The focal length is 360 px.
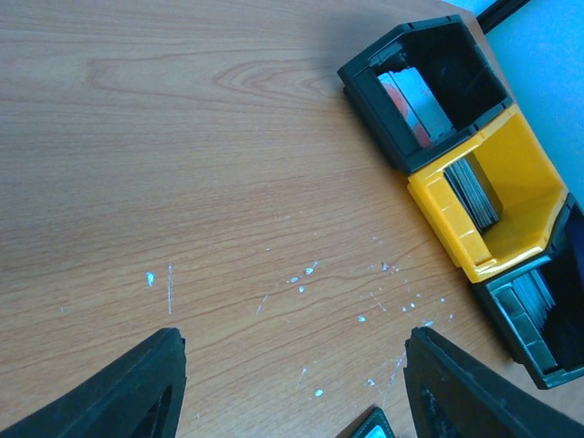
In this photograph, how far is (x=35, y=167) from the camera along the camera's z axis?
0.648ft

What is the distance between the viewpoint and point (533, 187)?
41.7 centimetres

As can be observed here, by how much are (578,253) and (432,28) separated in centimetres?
30.4

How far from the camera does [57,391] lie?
6.72 inches

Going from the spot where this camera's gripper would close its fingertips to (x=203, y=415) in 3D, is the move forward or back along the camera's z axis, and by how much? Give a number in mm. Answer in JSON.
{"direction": "forward", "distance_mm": 105}

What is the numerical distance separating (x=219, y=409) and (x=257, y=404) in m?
0.03

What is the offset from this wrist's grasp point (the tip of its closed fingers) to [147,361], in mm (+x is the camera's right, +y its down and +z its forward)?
(-31, -5, -20)

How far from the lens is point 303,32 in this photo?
368 mm

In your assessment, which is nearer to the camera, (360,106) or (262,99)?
(262,99)

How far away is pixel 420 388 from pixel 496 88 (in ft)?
1.36

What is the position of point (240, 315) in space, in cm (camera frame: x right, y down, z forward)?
(-3.2, 6.2, 23.2)

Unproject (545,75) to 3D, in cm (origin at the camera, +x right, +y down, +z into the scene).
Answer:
(46.0, -26.0, 63.4)

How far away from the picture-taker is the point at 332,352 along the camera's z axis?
0.26 m

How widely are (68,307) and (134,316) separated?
0.03 m

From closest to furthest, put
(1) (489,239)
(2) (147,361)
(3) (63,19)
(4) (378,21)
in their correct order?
1. (2) (147,361)
2. (3) (63,19)
3. (1) (489,239)
4. (4) (378,21)

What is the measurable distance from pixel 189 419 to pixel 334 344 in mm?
112

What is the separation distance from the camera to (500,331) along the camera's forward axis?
36.8cm

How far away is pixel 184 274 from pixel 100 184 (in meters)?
0.07

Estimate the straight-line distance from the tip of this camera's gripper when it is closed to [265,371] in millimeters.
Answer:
148

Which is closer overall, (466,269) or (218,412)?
(218,412)

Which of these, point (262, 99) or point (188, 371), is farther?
point (262, 99)

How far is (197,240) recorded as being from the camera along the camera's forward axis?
0.767 ft

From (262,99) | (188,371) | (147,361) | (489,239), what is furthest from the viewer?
(489,239)

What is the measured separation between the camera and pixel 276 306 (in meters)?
0.25

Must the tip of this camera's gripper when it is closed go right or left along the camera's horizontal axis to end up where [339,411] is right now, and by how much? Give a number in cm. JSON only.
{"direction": "right", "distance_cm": 3.4}

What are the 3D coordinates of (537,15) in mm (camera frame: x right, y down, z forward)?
(443, -365, 629)

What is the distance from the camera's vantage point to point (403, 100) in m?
0.39
